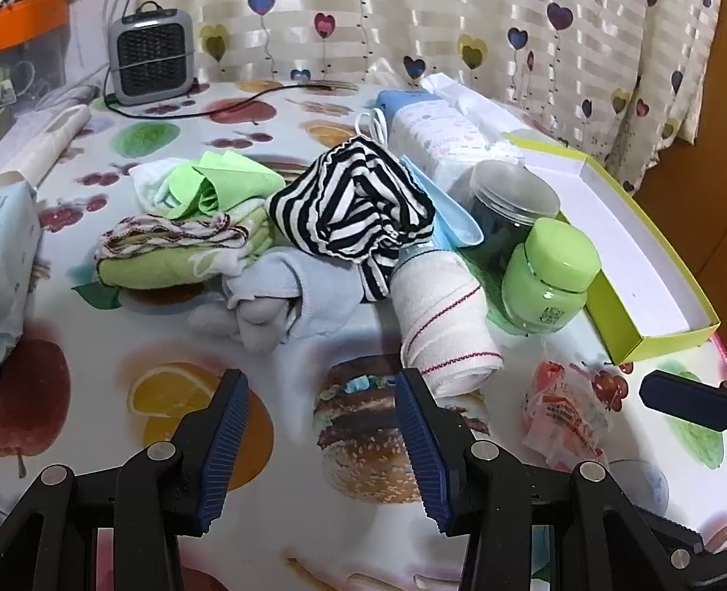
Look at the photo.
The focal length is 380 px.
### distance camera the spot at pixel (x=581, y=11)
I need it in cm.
55.9 cm

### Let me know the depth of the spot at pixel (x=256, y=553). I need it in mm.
129 mm

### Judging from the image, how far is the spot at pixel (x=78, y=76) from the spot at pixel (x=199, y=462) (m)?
0.846 m

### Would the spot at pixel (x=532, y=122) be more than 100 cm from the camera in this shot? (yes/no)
no

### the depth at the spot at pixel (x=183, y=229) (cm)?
16.9 cm

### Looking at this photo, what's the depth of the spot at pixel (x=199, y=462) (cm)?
7.3 cm

